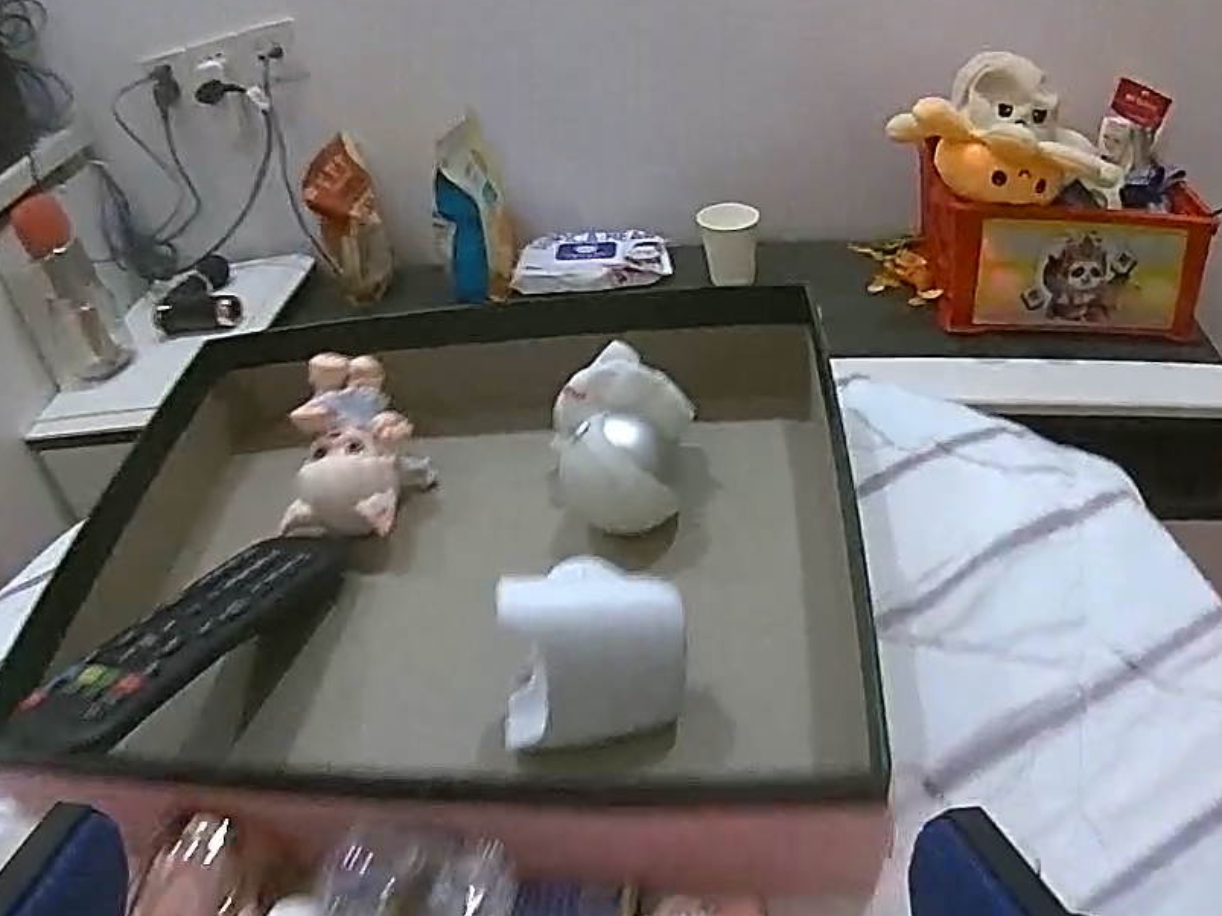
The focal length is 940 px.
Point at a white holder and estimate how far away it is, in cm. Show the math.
Position in the image: (589, 648)
Endpoints: (530, 657), (684, 646)
Apparent span = √((684 − 530)² + (657 − 646)²) = 154 px
Real span ≈ 4.5 cm
Depth = focal length × real span / apparent span = 940 × 4.5 / 154 = 27.5 cm
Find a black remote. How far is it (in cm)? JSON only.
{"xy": [194, 642], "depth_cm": 29.1}
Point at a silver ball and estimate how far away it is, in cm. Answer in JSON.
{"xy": [620, 458], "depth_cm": 32.6}
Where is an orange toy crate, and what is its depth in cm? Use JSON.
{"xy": [1064, 244], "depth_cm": 83.4}
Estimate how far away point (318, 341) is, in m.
0.42
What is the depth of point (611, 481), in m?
0.33
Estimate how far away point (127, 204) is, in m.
1.27
